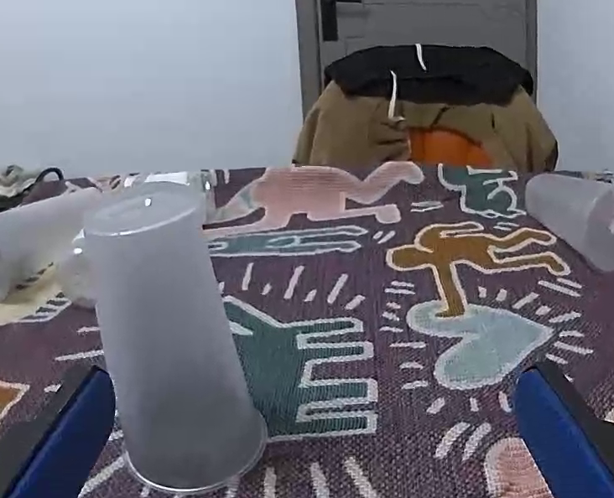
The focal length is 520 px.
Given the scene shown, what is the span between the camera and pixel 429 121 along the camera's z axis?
46.32 inches

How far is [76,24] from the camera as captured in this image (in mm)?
1749

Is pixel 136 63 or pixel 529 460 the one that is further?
pixel 136 63

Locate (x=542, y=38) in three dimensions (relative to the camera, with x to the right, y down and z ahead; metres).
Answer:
(0.862, -0.761, 1.641)

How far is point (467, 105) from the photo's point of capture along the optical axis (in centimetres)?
111.7

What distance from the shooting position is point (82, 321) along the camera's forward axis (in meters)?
0.42

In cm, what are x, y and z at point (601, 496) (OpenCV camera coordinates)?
(4.9, 4.2, 6.9)

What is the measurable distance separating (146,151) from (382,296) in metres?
1.73

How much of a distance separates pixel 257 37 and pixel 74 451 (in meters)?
1.86

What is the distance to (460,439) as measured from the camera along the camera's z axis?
0.26m

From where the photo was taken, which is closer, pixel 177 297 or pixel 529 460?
pixel 177 297

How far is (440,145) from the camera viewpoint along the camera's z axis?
3.862ft

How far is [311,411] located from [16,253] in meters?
0.33

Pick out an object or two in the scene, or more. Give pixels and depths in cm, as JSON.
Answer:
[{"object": "frosted plastic cup", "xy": [172, 336], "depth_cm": 23.1}]

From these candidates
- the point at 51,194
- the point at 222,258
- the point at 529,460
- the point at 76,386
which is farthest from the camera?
the point at 51,194

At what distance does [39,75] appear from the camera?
1838mm

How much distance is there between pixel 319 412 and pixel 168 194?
0.531ft

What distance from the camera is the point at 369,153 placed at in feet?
3.96
